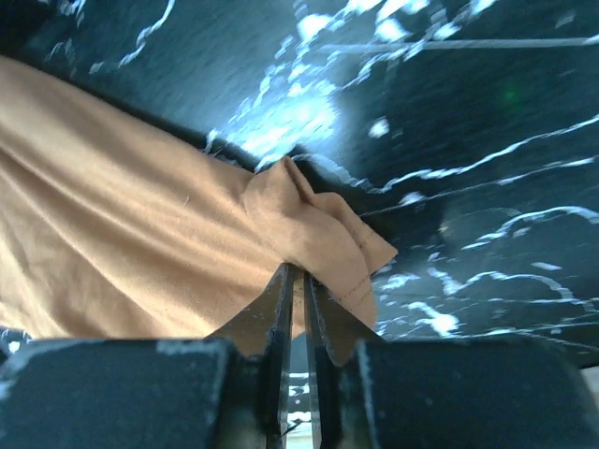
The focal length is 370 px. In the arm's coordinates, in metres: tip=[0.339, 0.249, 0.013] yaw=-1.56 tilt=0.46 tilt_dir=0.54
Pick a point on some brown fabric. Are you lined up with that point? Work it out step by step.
Brown fabric: pixel (136, 236)
Where the gripper would land: (298, 276)
Gap right in the image ~ -0.070 m
Gap up in the image ~ 0.012 m
Image right, in the arm's axes = (cos(yaw), sin(yaw)) = (cos(-1.56), sin(-1.56)) = (0.011, -1.000)
Image up, in the arm's axes = (-sin(yaw), cos(yaw)) = (1.000, 0.011)
Move = gap right * image right + gap up * image up = -0.070 * (0.011, -1.000) + 0.012 * (1.000, 0.011) = (0.011, 0.070) m
Goal = tip + move = (0.339, 0.249) + (0.011, 0.070) = (0.350, 0.319) m
Distance to move = sqrt(0.011**2 + 0.070**2) = 0.071 m
Lined up (within 0.02 m)? 0.071 >= 0.02, so no
